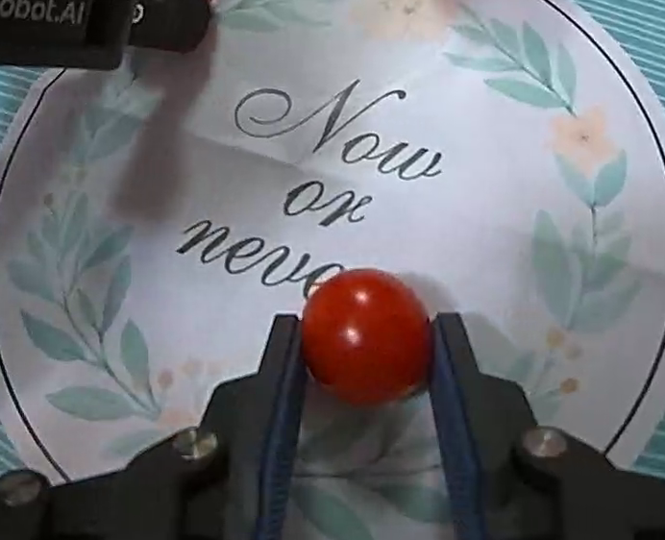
The z-distance from the camera to pixel column 603, row 11 is 16.1 centimetres.
Measured from the camera, the closer of pixel column 590, row 409 and pixel column 556, row 97 is pixel column 590, row 409.
The distance from the camera to pixel column 400, row 244 is 14.2 centimetres.
